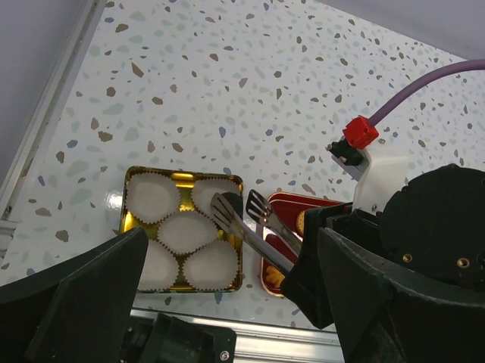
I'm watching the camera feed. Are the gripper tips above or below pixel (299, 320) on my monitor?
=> above
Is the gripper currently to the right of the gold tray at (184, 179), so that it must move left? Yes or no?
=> yes
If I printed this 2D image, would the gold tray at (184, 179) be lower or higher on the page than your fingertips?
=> higher
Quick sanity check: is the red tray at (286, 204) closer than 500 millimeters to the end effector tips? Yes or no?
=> yes
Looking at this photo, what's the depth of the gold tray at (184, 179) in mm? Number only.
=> 452
